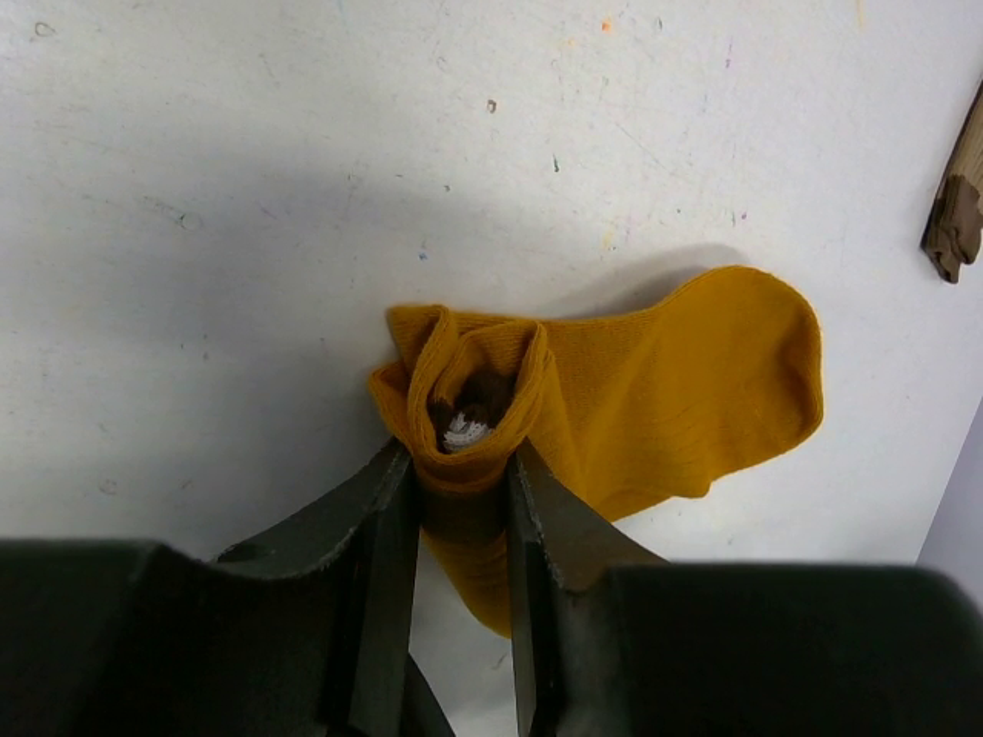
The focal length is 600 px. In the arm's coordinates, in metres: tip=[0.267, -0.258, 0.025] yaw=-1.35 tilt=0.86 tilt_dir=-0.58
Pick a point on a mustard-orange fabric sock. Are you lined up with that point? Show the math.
Mustard-orange fabric sock: pixel (650, 403)
Where the gripper would land, going straight down: (465, 443)
Gap right in the image: about 0.075 m
Gap up in the image: about -0.008 m (measured parallel to the ground, though from here the point appears above the landing spot)
Image right, in the arm's axes = (cos(yaw), sin(yaw)) = (cos(-1.35), sin(-1.35)) = (0.219, -0.976)
Image up, in the arm's axes = (-sin(yaw), cos(yaw)) = (0.976, 0.219)
Move = gap right * image right + gap up * image up = 0.075 * (0.219, -0.976) + (-0.008) * (0.976, 0.219) = (0.009, -0.075) m
Target = tip + move = (0.267, -0.258) + (0.009, -0.075) = (0.276, -0.333) m
Length of the move = sqrt(0.009^2 + (-0.075)^2) = 0.076 m
Lined up (within 0.02 m)? 0.076 >= 0.02, so no
